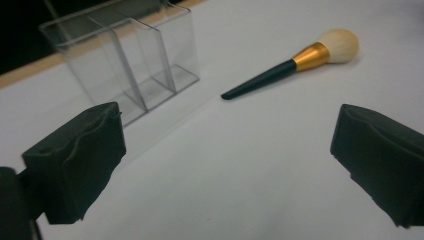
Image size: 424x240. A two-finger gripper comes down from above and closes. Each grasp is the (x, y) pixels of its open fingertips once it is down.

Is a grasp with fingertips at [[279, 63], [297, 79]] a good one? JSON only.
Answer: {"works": true}

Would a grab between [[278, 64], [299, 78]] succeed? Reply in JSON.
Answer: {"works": true}

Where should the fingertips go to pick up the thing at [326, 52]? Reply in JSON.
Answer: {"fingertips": [[286, 56], [309, 77]]}

